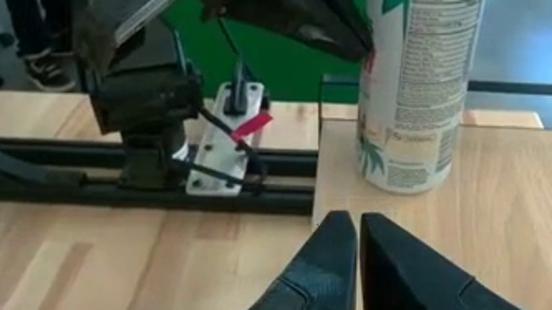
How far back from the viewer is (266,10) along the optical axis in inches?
9.94

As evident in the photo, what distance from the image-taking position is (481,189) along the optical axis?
0.307 meters

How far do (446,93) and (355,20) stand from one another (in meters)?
0.057

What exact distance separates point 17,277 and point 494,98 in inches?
81.02

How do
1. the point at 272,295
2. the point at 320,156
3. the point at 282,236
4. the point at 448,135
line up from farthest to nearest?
the point at 282,236 → the point at 320,156 → the point at 448,135 → the point at 272,295

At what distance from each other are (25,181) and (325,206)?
0.336 m

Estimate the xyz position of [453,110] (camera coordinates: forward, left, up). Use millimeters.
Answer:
(268, -90, 23)

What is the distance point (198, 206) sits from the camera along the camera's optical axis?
0.510m

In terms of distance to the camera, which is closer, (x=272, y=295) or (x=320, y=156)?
(x=272, y=295)

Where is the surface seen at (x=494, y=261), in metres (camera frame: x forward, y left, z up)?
(0.266, -0.111, -0.054)

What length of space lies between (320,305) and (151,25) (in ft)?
1.286

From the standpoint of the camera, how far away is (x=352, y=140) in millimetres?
351

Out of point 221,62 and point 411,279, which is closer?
point 411,279

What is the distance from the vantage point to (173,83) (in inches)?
17.38

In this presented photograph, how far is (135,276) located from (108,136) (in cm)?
20.1

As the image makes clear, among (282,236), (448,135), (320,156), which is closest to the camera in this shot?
(448,135)

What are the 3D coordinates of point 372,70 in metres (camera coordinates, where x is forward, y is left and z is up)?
(0.263, -0.048, 0.042)

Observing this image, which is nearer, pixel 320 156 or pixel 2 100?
pixel 320 156

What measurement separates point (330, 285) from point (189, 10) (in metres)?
1.367

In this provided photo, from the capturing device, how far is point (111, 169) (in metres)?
0.551

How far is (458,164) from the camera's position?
0.326 metres

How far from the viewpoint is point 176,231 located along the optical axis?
0.494m

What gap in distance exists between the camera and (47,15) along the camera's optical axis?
6.050ft
